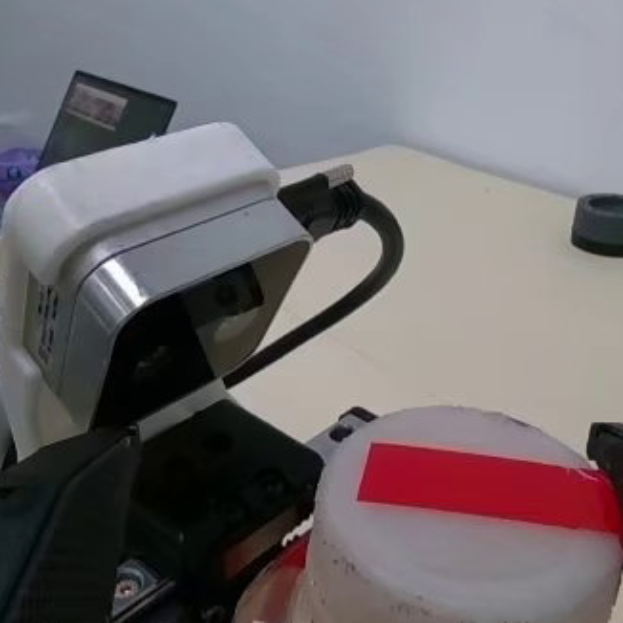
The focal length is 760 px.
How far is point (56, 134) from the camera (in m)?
0.89
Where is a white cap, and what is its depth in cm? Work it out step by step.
Location: (465, 620)
Opposite edges: (311, 542), (615, 591)
Size in the image = sqrt((615 - 311)**2 + (591 - 542)**2) = 308 px
Actual size ~ 3.7 cm
Distance from the camera = focal length * actual size / size in the image = 760 * 3.7 / 308 = 9.1 cm
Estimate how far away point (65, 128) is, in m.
0.88
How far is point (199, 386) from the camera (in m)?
0.15
